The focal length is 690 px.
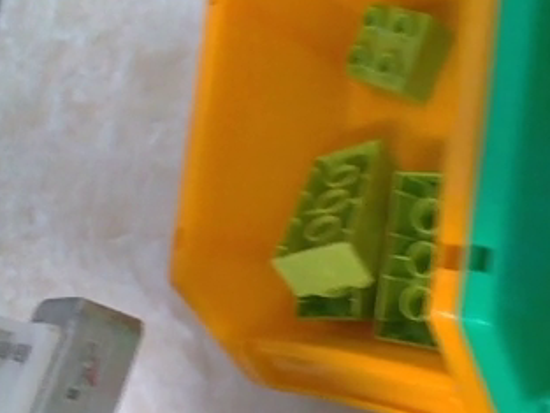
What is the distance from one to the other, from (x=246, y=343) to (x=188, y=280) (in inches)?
1.45

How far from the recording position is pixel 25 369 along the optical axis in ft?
0.701

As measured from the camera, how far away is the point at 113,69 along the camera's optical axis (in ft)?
1.500

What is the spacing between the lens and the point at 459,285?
17.5cm

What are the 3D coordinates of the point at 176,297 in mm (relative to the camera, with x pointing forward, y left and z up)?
(378, 52, -49)

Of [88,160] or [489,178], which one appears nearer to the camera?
[489,178]

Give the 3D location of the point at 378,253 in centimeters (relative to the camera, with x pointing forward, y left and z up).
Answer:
(25.7, -3.9, -1.8)

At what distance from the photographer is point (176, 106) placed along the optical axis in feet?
1.330

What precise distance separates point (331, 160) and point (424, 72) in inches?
2.02

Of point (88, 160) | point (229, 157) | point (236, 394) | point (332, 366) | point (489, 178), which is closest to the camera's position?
point (489, 178)

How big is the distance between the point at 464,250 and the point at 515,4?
6.5cm

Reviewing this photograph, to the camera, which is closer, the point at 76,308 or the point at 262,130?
the point at 76,308

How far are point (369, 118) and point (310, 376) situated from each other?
116 millimetres

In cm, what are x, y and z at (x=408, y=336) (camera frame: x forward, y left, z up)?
(24.8, -4.9, -4.8)

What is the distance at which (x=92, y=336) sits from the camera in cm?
22.3

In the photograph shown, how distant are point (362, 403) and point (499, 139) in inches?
4.58

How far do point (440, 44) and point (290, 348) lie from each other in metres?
0.133

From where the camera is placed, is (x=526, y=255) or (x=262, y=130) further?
(x=262, y=130)

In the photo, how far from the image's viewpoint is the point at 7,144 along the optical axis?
21.23 inches

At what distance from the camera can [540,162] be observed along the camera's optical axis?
18.1 centimetres

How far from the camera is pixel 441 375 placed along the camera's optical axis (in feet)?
0.696

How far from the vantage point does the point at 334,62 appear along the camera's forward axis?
0.304 meters

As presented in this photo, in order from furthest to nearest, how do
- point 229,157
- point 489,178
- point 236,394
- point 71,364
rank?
point 236,394
point 229,157
point 71,364
point 489,178
